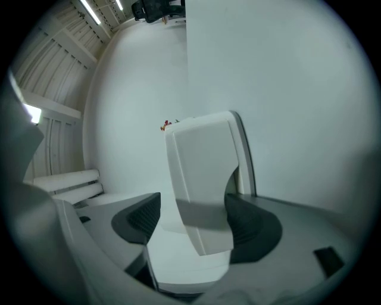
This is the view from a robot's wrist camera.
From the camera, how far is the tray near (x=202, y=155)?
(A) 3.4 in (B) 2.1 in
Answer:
(A) 3.4 in
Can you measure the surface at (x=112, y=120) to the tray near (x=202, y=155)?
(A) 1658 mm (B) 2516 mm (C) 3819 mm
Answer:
(A) 1658 mm
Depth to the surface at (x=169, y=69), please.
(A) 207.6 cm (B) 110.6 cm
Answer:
(B) 110.6 cm
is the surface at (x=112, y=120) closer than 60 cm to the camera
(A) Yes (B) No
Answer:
(B) No
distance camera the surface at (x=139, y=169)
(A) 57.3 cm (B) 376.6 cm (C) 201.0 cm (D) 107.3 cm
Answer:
(D) 107.3 cm
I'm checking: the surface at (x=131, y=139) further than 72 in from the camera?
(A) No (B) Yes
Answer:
(A) No
